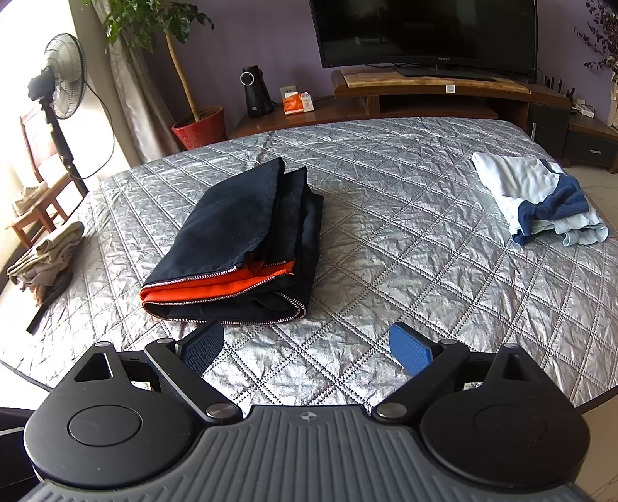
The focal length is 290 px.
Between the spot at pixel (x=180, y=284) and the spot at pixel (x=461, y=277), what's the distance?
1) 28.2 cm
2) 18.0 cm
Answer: 1)
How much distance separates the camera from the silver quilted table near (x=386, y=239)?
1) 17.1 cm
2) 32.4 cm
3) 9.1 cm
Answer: 2)
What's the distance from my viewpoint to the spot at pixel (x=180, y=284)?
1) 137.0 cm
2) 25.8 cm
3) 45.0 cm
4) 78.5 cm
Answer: 2)
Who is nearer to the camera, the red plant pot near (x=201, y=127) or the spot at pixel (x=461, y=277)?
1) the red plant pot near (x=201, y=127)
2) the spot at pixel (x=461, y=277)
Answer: 2)
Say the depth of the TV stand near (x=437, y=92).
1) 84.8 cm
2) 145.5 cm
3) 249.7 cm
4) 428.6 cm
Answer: 1)
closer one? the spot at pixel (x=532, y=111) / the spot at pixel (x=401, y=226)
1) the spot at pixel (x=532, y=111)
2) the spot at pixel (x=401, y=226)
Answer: 2)
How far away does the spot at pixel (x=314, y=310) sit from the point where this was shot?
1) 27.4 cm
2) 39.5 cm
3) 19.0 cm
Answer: 1)
